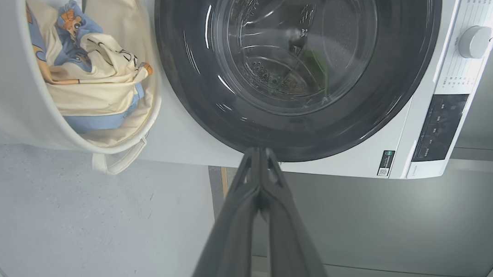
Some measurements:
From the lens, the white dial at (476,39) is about 38.2 cm away.
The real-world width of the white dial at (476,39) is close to 5.4 cm.
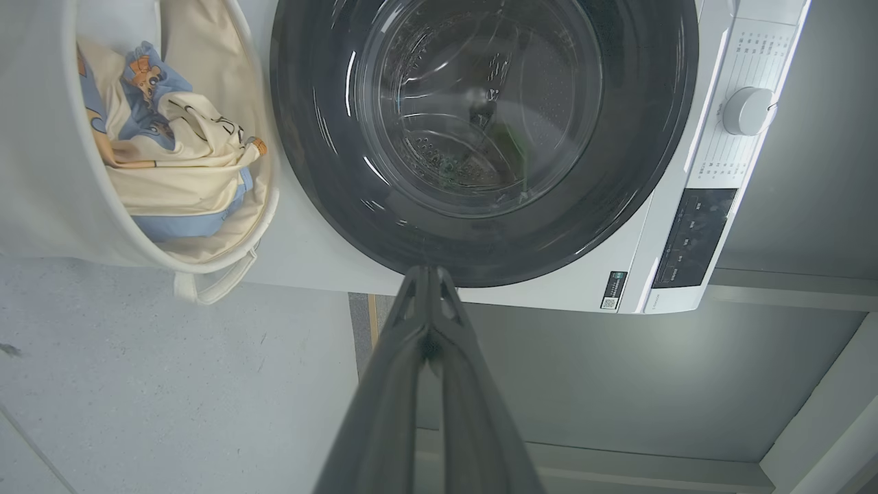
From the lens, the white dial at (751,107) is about 38.4 cm away.
